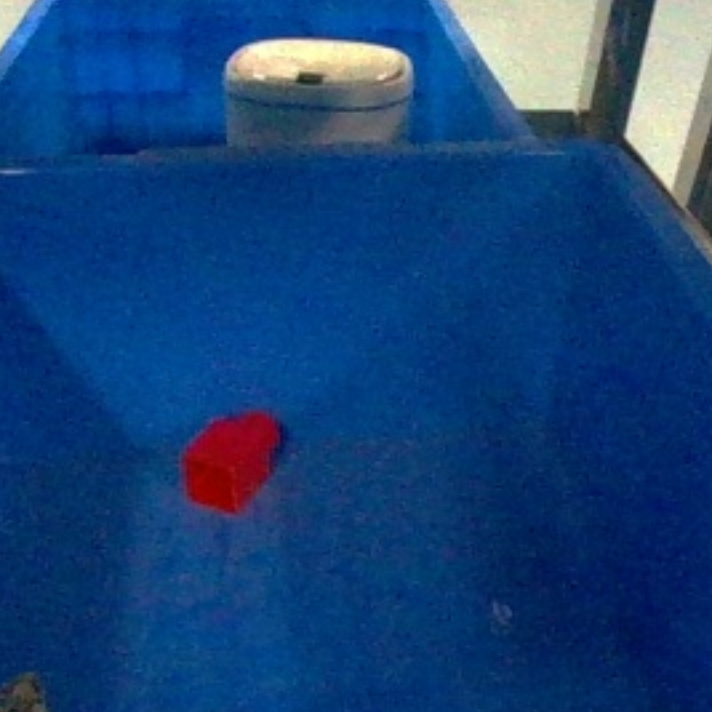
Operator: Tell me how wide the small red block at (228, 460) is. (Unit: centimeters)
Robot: The small red block at (228, 460): about 4.3 cm.
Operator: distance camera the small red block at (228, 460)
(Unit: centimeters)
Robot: The camera is 55.9 cm from the small red block at (228, 460).
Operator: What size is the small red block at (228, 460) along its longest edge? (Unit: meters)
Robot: Roughly 0.063 m.
